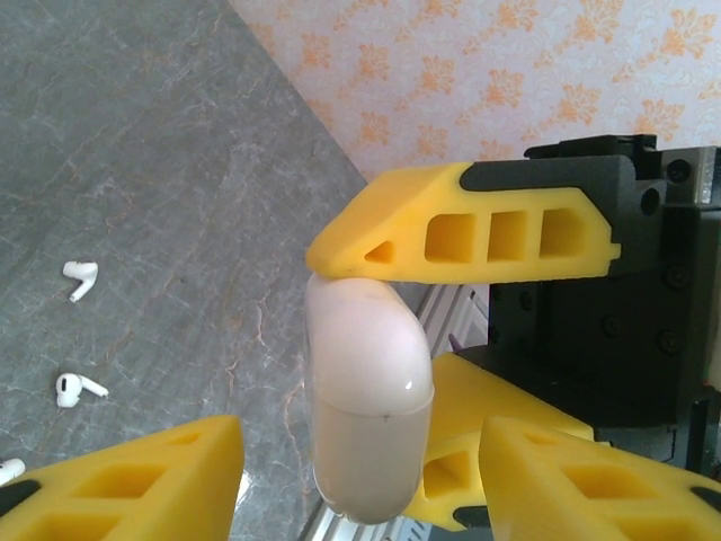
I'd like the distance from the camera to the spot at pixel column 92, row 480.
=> Approximately 0.068 m
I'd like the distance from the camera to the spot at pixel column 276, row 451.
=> Approximately 0.392 m
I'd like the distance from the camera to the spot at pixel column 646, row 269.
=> Approximately 0.101 m
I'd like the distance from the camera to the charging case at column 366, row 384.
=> Approximately 0.070 m
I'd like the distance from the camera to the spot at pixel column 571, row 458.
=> Approximately 0.070 m
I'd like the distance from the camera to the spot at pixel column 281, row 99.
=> Approximately 0.607 m
